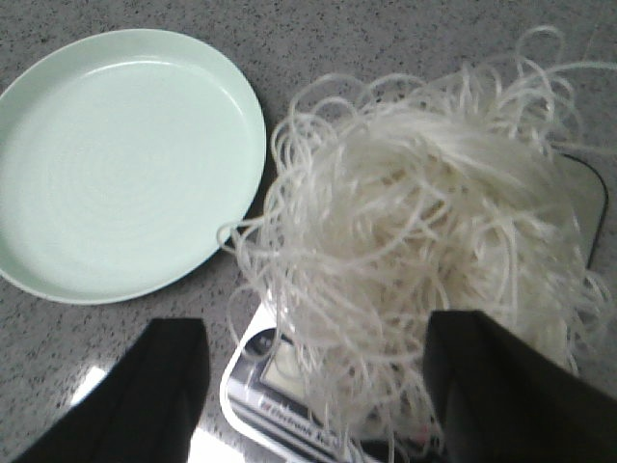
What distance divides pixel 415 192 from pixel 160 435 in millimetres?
131

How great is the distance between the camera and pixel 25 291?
281 millimetres

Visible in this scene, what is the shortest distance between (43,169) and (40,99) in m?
0.052

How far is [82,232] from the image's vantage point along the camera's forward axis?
0.289m

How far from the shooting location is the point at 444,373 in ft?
0.310

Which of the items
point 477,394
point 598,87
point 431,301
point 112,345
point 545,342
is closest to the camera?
point 477,394

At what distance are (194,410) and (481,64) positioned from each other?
1.009 ft

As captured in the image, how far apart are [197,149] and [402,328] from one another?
18.3 centimetres

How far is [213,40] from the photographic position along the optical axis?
1.133 ft

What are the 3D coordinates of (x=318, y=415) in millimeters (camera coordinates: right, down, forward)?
(6, 94, 230)

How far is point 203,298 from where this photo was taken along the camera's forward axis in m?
0.276

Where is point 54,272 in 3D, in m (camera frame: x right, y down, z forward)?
(-0.143, 0.030, 0.273)

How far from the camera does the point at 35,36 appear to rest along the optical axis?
1.164ft

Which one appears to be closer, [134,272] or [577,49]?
[134,272]

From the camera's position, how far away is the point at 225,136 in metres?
0.309

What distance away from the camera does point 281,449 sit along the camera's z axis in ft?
0.751

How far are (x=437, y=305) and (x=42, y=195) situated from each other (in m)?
0.248

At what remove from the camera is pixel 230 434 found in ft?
0.820

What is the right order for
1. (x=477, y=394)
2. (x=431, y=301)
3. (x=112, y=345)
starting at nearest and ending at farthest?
(x=477, y=394), (x=431, y=301), (x=112, y=345)

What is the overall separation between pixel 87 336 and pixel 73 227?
0.067 meters

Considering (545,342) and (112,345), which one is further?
(112,345)

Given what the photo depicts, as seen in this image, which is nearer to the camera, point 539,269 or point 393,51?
point 539,269

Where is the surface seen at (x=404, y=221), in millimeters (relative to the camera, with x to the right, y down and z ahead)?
(38, 0, 183)
